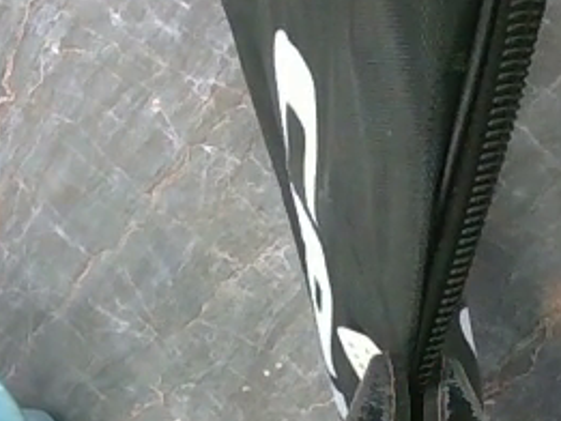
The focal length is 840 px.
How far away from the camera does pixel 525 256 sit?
1.092 feet

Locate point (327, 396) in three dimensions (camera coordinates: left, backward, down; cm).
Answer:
(-2.2, -37.4, 8.3)

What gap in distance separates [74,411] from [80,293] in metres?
0.059

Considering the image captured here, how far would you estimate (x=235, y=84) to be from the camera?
384 mm

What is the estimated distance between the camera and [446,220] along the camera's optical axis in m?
0.116

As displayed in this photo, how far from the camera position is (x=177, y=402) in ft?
1.334

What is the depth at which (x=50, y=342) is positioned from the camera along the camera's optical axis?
434 mm

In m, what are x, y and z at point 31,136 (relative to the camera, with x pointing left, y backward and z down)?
(0.116, -0.431, -0.035)

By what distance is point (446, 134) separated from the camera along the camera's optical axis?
0.369ft

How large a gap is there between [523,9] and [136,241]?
0.325 metres

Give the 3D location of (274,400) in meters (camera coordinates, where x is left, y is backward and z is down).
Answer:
(0.002, -0.385, 0.087)

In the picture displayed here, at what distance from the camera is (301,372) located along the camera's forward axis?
0.378m

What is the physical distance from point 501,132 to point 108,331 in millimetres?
336

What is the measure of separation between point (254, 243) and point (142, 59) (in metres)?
0.099

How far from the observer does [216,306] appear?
0.395m

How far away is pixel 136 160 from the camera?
0.407 meters
